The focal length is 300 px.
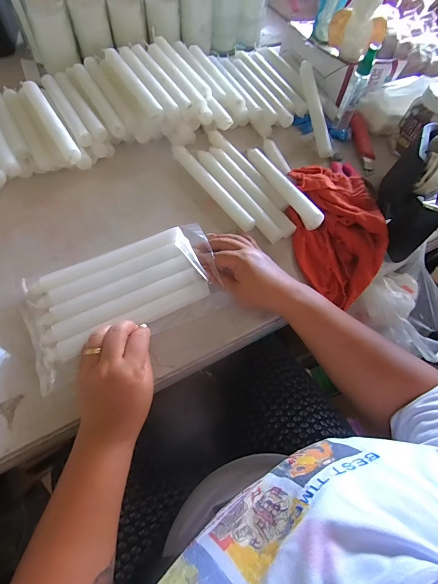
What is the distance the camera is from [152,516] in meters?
0.410

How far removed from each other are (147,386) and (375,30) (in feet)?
2.434

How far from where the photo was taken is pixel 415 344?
1.443 ft

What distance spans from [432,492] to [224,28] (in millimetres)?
869

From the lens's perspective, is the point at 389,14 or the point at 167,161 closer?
the point at 167,161

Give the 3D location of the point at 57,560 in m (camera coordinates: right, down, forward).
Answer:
(-0.132, 0.219, 0.249)

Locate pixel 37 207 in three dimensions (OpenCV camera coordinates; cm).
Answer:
(-27.0, -12.6, 45.3)

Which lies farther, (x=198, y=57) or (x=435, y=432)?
(x=198, y=57)

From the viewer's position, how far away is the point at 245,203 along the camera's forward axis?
45.3 centimetres

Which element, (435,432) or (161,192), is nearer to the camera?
(435,432)

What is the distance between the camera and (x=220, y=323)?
376mm

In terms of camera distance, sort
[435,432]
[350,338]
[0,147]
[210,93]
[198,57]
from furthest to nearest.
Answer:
[198,57] > [210,93] > [0,147] > [350,338] > [435,432]

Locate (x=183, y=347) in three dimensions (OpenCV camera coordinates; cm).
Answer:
(-4.3, 6.8, 36.8)

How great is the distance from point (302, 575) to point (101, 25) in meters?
0.836

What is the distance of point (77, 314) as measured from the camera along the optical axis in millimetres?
358

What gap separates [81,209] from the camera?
45.3 centimetres

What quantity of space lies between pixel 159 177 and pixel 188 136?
99mm

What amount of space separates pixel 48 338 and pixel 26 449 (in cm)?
11.4

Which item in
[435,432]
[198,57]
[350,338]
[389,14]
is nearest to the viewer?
[435,432]

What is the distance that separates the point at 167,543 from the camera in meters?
0.365

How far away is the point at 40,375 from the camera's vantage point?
33.1 centimetres

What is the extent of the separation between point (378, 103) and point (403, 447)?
590mm

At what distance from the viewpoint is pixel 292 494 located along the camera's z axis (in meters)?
0.227
